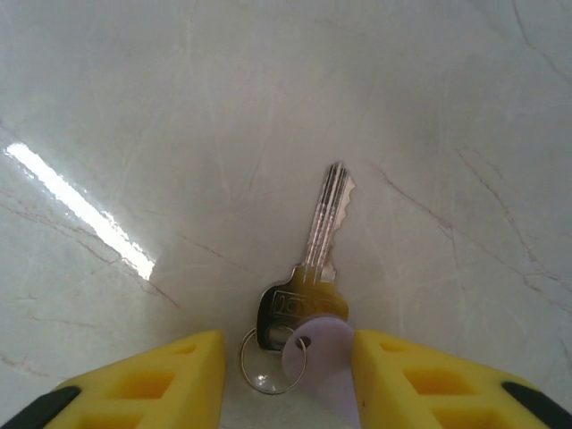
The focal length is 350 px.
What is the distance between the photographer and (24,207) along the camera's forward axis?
0.277ft

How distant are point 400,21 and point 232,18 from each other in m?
0.041

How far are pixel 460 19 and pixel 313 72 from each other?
0.039 m

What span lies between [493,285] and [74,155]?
11.5 cm

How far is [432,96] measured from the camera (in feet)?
0.289

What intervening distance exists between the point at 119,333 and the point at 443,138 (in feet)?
0.322

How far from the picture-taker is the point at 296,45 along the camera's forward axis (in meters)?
0.084

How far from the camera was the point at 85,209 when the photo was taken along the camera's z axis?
0.281 feet

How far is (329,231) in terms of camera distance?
0.299 feet

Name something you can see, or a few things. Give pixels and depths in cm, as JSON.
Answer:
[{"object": "lilac tag", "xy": [323, 349], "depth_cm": 9.5}, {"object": "keys", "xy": [308, 268], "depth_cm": 9.2}, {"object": "table", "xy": [134, 88], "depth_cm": 8.2}]

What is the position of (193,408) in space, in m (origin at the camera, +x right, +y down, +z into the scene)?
(-0.017, 0.037, 0.066)

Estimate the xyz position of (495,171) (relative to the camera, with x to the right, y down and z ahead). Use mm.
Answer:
(57, -12, 92)

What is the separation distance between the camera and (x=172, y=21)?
8.1 cm

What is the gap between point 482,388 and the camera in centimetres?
6.2

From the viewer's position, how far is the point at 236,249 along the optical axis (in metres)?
0.090
